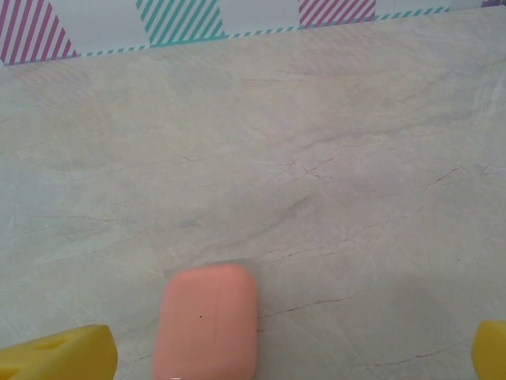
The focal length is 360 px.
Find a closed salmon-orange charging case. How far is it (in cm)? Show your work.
Location: (205, 332)
Edge pixels: (158, 332), (257, 332)
Apparent size = 257 - 158 = 99 px
True size ≈ 4.4 cm
Distance from the camera = focal length · true size / apparent size = 360 · 4.4 / 99 = 16.0 cm
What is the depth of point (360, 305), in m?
0.17
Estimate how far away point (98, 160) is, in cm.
26.5
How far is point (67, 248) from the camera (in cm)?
21.3
